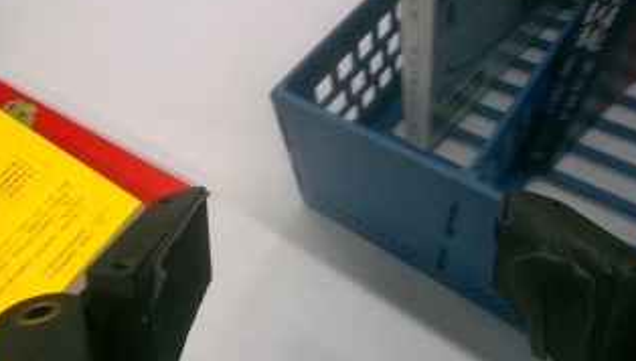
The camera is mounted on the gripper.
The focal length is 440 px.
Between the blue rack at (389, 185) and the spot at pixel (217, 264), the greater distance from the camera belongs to the spot at pixel (217, 264).
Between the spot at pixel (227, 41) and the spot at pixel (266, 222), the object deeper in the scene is the spot at pixel (227, 41).
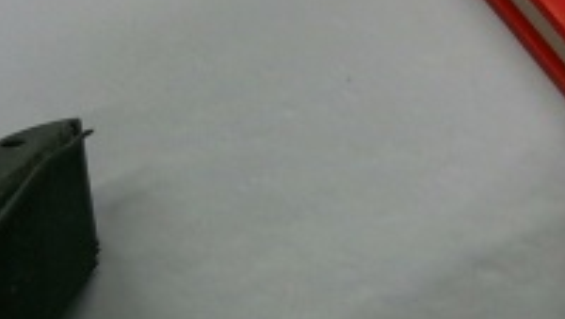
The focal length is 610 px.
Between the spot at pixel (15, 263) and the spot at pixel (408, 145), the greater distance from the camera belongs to the spot at pixel (408, 145).
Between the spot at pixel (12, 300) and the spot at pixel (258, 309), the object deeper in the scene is the spot at pixel (258, 309).
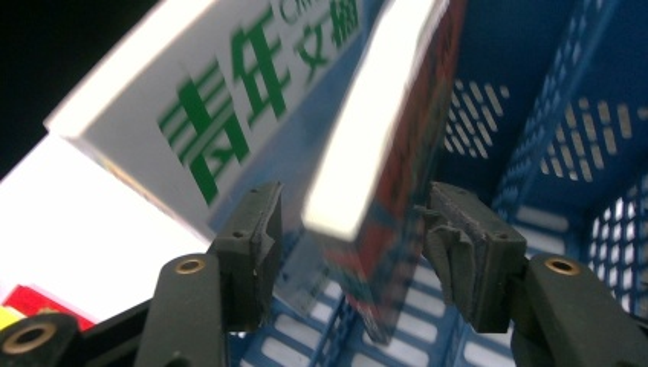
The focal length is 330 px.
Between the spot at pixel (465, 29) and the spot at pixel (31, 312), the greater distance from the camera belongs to the spot at pixel (31, 312).
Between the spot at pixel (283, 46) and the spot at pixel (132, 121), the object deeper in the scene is the spot at pixel (283, 46).
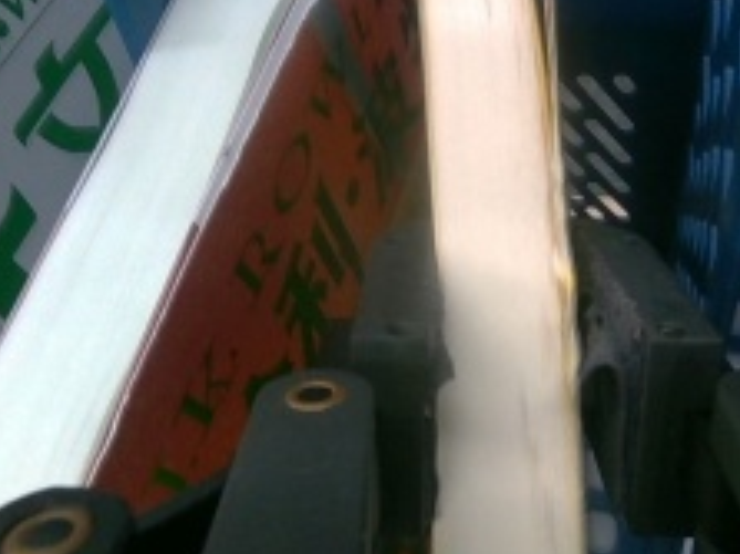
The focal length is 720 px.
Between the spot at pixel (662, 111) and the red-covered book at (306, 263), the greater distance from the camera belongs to the spot at pixel (662, 111).
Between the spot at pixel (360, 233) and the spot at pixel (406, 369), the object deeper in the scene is the spot at pixel (360, 233).
